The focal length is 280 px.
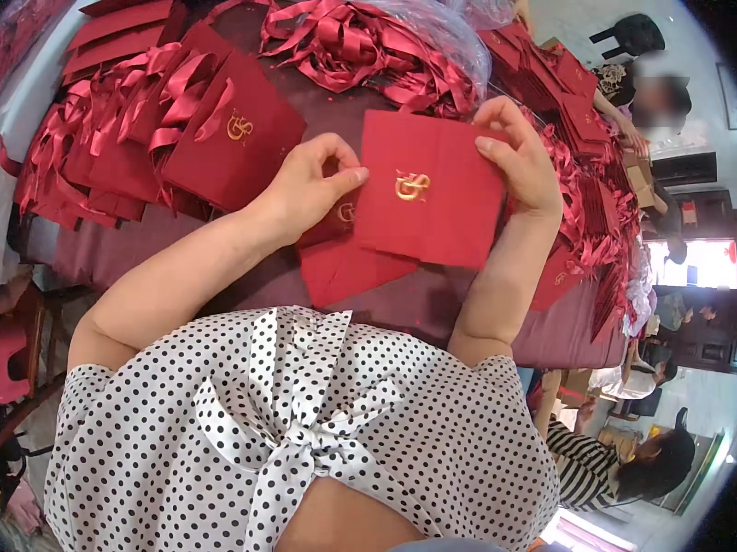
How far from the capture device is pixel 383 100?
1.085 ft

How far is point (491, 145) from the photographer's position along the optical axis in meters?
0.209

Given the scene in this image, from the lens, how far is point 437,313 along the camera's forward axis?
0.370m

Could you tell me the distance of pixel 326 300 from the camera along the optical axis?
1.020 ft

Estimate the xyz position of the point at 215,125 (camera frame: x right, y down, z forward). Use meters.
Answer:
(-0.119, -0.121, 0.177)

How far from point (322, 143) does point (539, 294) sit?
48.4 cm

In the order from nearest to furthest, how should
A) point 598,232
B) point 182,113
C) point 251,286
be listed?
point 182,113 → point 251,286 → point 598,232

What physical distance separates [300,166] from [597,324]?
867 mm

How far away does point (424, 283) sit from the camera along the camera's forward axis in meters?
0.360

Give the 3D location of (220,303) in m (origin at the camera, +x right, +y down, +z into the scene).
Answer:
(-0.149, 0.028, 0.258)

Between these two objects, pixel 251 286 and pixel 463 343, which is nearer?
pixel 251 286

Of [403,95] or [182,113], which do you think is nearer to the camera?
[182,113]

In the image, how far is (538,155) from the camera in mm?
207

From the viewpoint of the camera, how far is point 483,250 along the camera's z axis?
264mm

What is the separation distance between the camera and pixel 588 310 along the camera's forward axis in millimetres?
610

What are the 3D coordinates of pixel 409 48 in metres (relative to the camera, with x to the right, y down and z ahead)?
(0.064, -0.311, 0.290)

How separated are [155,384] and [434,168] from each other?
11.00 inches

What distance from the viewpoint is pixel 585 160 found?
0.533 metres

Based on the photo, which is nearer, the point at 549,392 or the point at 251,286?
the point at 251,286

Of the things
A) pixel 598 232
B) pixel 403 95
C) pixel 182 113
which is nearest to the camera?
pixel 182 113

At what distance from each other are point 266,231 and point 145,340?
14.2cm

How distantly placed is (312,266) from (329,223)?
0.050 metres

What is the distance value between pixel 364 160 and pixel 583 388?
2.020 meters
